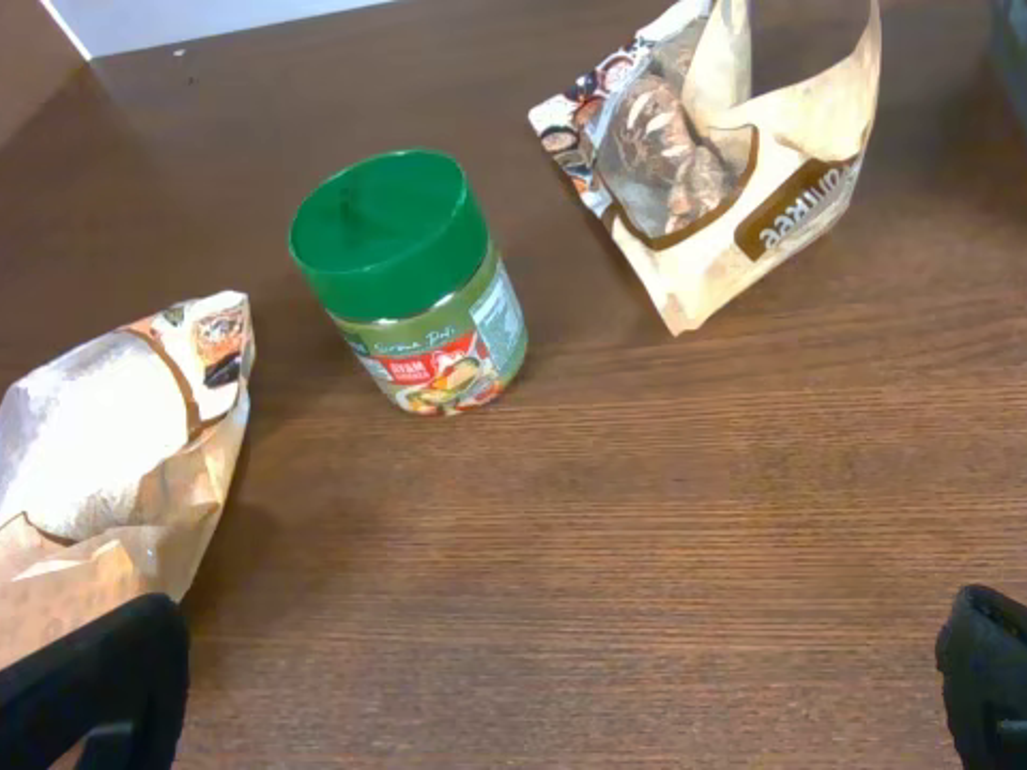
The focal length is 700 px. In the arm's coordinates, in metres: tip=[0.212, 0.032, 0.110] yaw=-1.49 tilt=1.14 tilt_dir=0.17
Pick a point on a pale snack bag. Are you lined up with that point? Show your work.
Pale snack bag: pixel (713, 172)
Spot straight below the gripper: below the picture
Gap right in the picture ~ 0.034 m
Gap up in the picture ~ 0.223 m
Picture right, in the arm's axes = (cos(yaw), sin(yaw)) = (cos(-1.49), sin(-1.49)) = (0.081, -0.997)
Picture up, in the arm's axes = (-sin(yaw), cos(yaw)) = (0.997, 0.081)
Move = gap right * picture right + gap up * picture up = 0.034 * (0.081, -0.997) + 0.223 * (0.997, 0.081) = (0.225, -0.016) m
Goal = tip + move = (0.212, 0.032) + (0.225, -0.016) = (0.437, 0.016) m
Length of the move = sqrt(0.225**2 + (-0.016)**2) = 0.226 m
Lined up (within 0.02 m)? 0.226 >= 0.02, so no
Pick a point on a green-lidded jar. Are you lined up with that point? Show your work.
Green-lidded jar: pixel (390, 244)
Spot straight below the gripper: below the picture
Gap right in the picture ~ -0.076 m
Gap up in the picture ~ 0.146 m
Picture right, in the arm's axes = (cos(yaw), sin(yaw)) = (cos(-1.49), sin(-1.49)) = (0.081, -0.997)
Picture up, in the arm's axes = (-sin(yaw), cos(yaw)) = (0.997, 0.081)
Move = gap right * picture right + gap up * picture up = -0.076 * (0.081, -0.997) + 0.146 * (0.997, 0.081) = (0.139, 0.088) m
Goal = tip + move = (0.212, 0.032) + (0.139, 0.088) = (0.351, 0.120) m
Length of the move = sqrt(0.139**2 + 0.088**2) = 0.165 m
Lined up (within 0.02 m)? 0.165 >= 0.02, so no
